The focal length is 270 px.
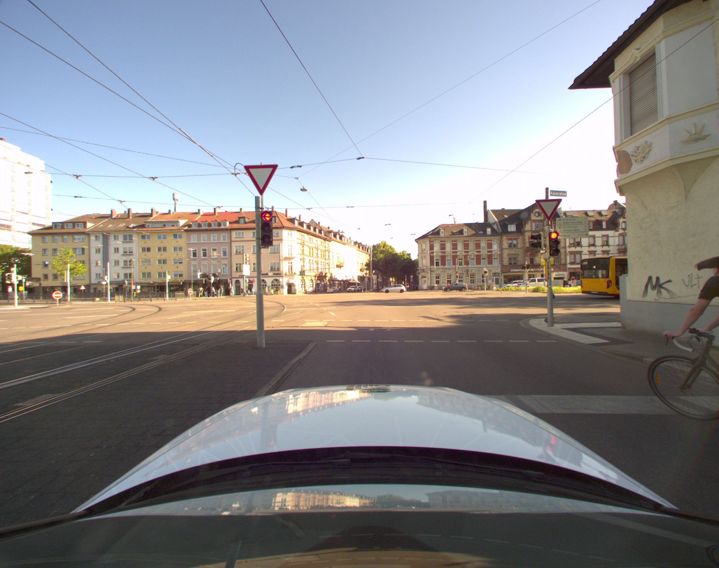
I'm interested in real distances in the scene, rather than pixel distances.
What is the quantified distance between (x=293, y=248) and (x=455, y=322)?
5333cm

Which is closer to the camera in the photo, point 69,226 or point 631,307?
point 631,307

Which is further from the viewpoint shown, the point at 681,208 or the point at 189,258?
the point at 189,258

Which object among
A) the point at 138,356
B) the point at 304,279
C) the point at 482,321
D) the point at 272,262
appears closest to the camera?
the point at 138,356

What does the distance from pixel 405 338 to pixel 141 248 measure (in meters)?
72.3

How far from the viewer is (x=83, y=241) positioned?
5894 cm

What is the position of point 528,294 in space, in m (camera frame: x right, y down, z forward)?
(16.29, 1.19, 26.71)

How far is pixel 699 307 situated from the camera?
276 centimetres

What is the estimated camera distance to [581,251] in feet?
187

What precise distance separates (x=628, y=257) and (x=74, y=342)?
15.4 metres

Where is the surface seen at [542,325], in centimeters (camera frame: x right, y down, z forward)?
(603, 145, 912)

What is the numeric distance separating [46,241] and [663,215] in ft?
324

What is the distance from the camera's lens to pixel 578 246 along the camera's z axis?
57.0m

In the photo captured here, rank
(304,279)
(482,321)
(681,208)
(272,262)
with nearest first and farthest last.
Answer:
(681,208) → (482,321) → (272,262) → (304,279)

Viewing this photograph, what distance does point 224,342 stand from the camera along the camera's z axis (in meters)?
6.92

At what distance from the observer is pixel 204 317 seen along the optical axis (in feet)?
42.6

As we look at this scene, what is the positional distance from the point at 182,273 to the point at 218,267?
7992 millimetres

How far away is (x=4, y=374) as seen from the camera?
4.56 meters

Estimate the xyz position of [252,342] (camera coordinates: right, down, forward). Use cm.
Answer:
(-285, 151, 680)

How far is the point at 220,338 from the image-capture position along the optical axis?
7.45 m

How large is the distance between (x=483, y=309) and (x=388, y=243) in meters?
56.8

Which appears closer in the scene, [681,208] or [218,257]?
[681,208]

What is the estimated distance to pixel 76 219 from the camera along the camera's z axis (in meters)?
63.7
